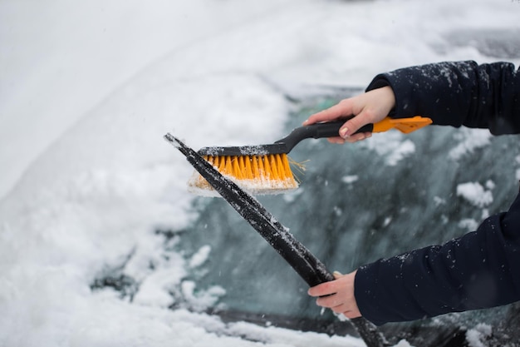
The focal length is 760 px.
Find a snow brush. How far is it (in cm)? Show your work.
Pixel: (276, 159)
Opposite edges: (188, 184), (430, 119)
Apparent size = sqrt((430 - 188)^2 + (184 - 119)^2) = 251 px
Actual size: about 38.0 cm
Depth = focal length * actual size / apparent size = 760 * 38.0 / 251 = 115.1 cm
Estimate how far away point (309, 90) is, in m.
1.50
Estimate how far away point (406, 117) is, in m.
1.21
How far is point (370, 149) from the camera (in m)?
1.40
